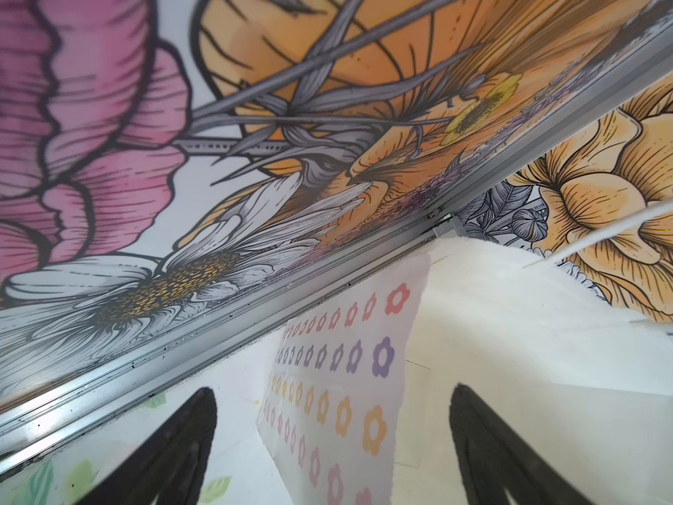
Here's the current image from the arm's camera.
**what is distance of point (611, 92) to the camera
I need it in m. Round it.**
0.29 metres.

**how much further is point (671, 309) than point (554, 463) from the cam
I need it in m. Round it.**
0.11 metres.

**So how far away from us is point (74, 221) in this picture (m)? Round it.**
0.10 metres.

**In this picture, how far from the camera is point (40, 254) (m)? Round it.**
0.10 metres.

**What's the camera's distance to point (382, 92) (m)? Round it.**
0.12 metres.

